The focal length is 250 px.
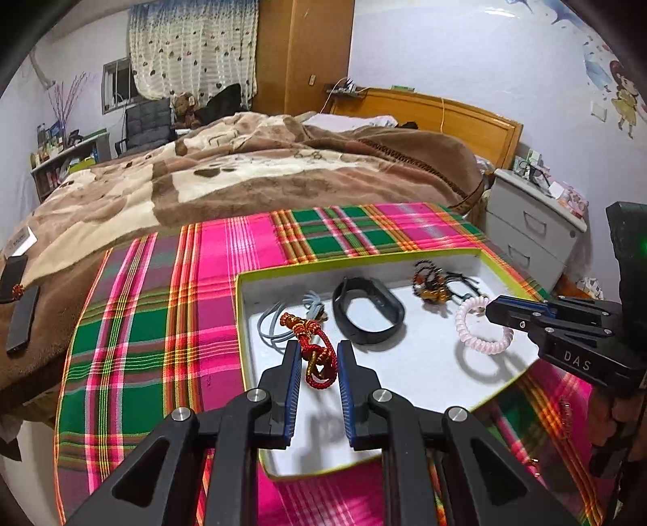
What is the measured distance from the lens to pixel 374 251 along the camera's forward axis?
28.9 centimetres

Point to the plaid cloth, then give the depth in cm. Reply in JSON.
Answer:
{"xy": [162, 324], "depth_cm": 18.3}

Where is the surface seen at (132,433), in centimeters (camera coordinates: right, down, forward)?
(-12.7, 10.2, 10.8)

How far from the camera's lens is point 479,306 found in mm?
179

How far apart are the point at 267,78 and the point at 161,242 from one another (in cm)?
218.7

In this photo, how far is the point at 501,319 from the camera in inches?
6.19

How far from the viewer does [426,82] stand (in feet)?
3.490

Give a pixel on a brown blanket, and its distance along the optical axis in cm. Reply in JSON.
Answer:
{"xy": [243, 170], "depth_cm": 62.9}

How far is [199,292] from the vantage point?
0.215 m

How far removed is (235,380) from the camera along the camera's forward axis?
156mm

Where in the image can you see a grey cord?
(271, 322)

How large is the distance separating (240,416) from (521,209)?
97.5 cm

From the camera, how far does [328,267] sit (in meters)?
0.215

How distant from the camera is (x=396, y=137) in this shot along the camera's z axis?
832mm

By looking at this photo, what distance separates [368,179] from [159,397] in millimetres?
705

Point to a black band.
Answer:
[368,310]

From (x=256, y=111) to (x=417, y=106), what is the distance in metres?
1.582

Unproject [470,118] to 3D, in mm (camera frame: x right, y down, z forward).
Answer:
(791, -866, 914)

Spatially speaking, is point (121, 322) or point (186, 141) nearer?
point (121, 322)

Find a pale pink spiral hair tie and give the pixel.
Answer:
[481, 324]

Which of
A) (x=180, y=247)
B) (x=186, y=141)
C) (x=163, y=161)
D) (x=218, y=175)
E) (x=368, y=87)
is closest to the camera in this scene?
(x=180, y=247)

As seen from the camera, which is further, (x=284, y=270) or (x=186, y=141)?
(x=186, y=141)
